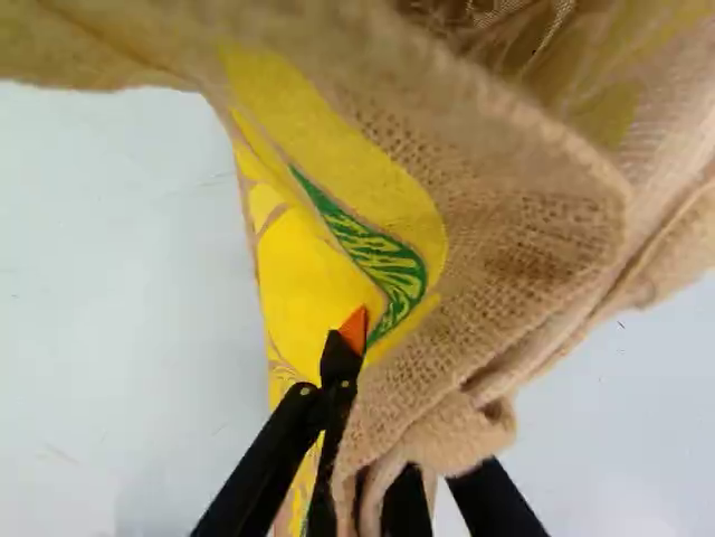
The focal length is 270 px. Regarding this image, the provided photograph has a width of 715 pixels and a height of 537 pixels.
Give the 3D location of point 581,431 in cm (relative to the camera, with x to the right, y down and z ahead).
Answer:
(32.3, 22.8, 39.6)

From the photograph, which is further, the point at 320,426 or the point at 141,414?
the point at 141,414

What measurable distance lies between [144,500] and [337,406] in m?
0.486

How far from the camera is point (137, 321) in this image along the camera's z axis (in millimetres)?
326

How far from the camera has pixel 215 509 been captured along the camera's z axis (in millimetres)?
81

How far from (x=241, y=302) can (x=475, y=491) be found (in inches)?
12.15

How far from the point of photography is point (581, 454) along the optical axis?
40.5 centimetres

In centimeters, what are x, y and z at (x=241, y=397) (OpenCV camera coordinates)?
(-16.7, 15.5, 35.2)

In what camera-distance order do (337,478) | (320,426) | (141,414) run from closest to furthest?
(337,478) → (320,426) → (141,414)

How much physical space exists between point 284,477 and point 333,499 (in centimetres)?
3.2

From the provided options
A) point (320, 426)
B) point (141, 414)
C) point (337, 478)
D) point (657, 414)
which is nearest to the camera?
point (337, 478)

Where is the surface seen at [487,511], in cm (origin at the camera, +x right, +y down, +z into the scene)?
(3.9, 7.4, 8.4)

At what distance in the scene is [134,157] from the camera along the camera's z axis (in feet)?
0.952

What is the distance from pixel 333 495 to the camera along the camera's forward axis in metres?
0.084

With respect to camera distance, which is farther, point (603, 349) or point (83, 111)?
point (603, 349)

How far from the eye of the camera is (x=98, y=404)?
34.4cm

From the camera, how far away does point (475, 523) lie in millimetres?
91

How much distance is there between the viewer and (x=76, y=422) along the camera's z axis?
34.8 centimetres

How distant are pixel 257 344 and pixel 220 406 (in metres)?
0.104

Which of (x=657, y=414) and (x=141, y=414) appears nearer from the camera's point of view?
(x=141, y=414)

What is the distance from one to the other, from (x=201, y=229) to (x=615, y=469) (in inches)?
27.72

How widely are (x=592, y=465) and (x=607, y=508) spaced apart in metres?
0.108

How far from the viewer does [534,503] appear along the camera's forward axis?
41.9cm
